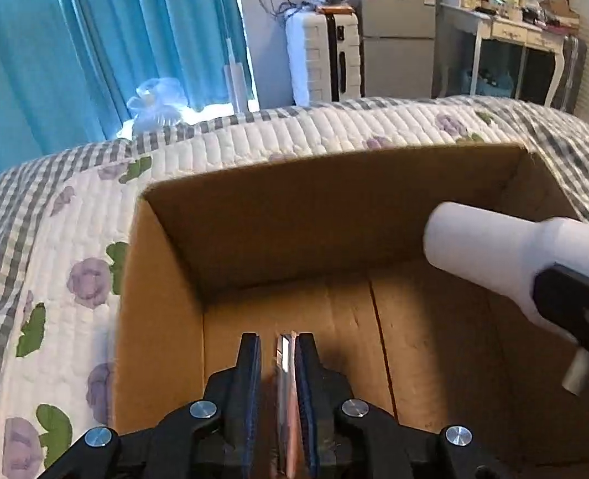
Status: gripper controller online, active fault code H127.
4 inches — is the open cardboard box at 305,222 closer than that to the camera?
No
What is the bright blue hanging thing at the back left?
A curtain
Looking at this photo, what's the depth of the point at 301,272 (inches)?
9.1
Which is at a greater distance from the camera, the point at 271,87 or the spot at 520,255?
point at 271,87
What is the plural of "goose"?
Geese
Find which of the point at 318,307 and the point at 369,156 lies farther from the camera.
point at 318,307
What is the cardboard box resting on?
The cardboard box is on a table covered with a patterned cloth.
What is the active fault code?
The active fault code is H127.
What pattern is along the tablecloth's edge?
The tablecloth has a grey and white checked border.
